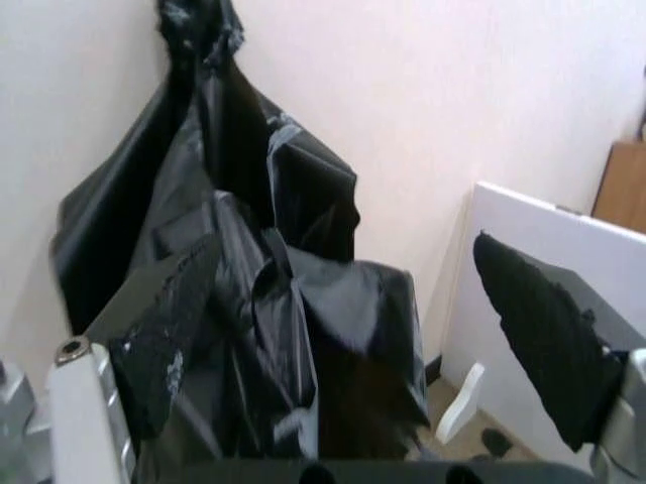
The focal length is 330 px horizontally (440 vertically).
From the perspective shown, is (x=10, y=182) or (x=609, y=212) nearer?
(x=10, y=182)

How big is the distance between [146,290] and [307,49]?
1.277ft

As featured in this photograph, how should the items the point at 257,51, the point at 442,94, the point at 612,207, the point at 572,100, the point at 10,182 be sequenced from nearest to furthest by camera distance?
1. the point at 10,182
2. the point at 257,51
3. the point at 442,94
4. the point at 572,100
5. the point at 612,207

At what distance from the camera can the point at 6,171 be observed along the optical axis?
0.906ft

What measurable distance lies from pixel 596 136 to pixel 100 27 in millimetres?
1566

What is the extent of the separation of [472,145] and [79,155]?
71.2 centimetres

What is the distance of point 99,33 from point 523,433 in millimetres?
937

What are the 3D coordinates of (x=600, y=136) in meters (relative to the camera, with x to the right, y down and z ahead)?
(1.078, -0.314, 1.277)

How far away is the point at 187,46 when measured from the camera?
0.299 m

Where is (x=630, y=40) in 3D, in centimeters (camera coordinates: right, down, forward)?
(110.5, -55.0, 118.7)

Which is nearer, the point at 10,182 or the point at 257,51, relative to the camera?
the point at 10,182

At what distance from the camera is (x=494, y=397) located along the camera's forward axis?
0.802 meters

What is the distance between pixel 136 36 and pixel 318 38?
0.216 metres

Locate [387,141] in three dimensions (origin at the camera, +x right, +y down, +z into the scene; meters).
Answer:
(0.108, -0.130, 0.558)

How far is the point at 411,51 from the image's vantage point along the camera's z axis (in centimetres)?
53.8

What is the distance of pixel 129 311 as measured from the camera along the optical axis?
81 millimetres

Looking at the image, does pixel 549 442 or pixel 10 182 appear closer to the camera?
pixel 10 182

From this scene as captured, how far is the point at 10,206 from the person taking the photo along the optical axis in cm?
28.3

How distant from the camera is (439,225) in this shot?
72.7 cm

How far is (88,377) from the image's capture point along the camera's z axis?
6.6cm

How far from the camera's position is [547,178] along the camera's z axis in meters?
1.050

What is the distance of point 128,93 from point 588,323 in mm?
369

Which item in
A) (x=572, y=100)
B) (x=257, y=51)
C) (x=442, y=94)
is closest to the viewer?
(x=257, y=51)
